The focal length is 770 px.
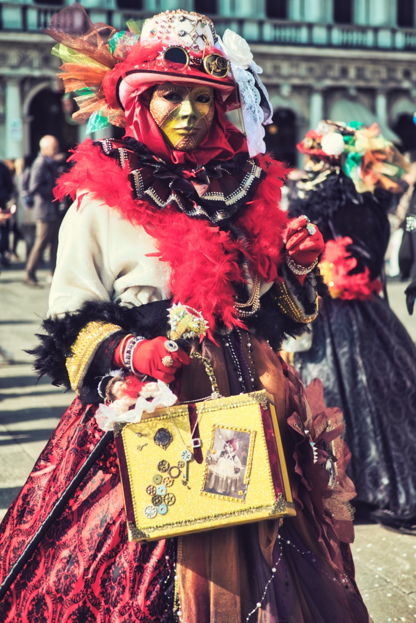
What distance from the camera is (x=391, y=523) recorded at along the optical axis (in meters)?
3.69

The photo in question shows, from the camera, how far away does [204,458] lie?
197 cm

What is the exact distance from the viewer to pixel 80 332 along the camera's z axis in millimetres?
2066

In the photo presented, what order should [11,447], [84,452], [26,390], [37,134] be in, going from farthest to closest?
[37,134] → [26,390] → [11,447] → [84,452]

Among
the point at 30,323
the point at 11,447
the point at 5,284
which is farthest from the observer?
the point at 5,284

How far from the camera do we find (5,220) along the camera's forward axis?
6938 millimetres

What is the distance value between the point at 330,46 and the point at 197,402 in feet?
73.8

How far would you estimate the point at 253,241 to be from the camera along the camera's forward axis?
7.36 feet

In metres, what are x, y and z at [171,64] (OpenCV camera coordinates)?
(-0.10, -0.70, 2.18)

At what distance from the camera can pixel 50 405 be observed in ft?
18.1

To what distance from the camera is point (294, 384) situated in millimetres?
2344

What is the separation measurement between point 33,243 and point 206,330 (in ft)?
33.2

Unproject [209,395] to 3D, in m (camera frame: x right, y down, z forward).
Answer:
(0.00, 0.23, 2.11)

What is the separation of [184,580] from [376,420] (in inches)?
84.1

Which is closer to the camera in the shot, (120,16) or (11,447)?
(11,447)

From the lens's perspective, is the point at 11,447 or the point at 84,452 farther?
the point at 11,447

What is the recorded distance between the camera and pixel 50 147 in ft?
32.6

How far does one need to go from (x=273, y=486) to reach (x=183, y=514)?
239 millimetres

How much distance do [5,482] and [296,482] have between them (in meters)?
2.24

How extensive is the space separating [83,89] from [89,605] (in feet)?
4.97

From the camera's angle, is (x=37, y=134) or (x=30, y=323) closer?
(x=30, y=323)

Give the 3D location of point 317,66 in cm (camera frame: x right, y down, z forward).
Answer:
(323, -721, 2262)

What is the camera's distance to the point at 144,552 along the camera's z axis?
6.65 ft
